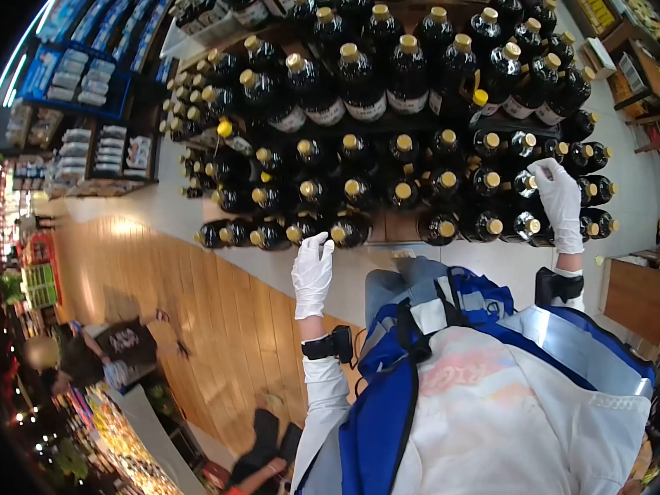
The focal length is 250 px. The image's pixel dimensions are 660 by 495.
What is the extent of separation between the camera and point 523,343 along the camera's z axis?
0.241m

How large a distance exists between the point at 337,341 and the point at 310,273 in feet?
0.441

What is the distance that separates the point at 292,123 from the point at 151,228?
7.082 ft

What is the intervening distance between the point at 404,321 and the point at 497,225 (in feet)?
1.011

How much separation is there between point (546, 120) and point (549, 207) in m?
0.464

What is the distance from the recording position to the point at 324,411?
1.182ft

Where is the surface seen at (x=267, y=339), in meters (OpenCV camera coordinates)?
(-0.472, 0.684, 1.769)

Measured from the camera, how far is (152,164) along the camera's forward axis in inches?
73.94

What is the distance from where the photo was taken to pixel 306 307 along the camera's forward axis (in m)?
0.443

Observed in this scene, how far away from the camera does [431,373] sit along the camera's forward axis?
241 millimetres

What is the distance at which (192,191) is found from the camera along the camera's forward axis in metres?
0.823

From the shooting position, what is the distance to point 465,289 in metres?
0.450

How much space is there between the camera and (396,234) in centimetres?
85.8

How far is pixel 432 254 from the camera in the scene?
4.585 ft

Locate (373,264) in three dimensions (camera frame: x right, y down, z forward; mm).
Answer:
(251, 97, 1458)

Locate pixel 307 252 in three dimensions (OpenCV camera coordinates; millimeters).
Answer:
(-44, 9, 482)
